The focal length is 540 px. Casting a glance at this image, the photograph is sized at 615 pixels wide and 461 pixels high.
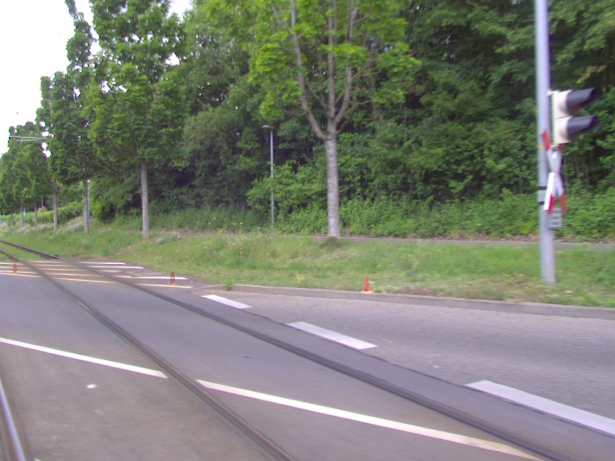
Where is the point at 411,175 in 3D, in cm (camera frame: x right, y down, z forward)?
(310, -164, 1704)

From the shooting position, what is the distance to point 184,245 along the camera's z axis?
56.2 ft

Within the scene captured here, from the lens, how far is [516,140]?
14.7m

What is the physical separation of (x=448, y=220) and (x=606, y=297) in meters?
7.87

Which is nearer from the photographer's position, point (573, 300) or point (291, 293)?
point (573, 300)

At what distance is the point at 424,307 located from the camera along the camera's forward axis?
8.03m

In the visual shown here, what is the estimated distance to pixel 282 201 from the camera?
19924mm

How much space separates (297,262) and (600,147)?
962cm

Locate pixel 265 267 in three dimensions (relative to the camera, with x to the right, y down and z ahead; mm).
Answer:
(-927, 777, 11734)

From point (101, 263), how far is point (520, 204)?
1224cm

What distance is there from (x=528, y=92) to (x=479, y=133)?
4.88 feet

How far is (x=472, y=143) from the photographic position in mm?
15531

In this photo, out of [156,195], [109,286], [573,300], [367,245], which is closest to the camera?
[573,300]

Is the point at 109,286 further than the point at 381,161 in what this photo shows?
No

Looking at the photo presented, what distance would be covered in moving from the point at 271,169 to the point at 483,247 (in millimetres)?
11093

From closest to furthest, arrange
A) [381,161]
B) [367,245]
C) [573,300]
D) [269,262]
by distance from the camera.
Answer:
[573,300] < [269,262] < [367,245] < [381,161]

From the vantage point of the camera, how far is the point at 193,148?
25.9 metres

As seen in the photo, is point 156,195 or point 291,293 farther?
point 156,195

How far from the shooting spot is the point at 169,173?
30.2 metres

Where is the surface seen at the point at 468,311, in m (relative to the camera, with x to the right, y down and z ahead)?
(2.12, 1.04, 7.69)

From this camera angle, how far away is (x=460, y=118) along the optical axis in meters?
18.6

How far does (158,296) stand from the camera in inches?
376

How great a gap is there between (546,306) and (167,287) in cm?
663
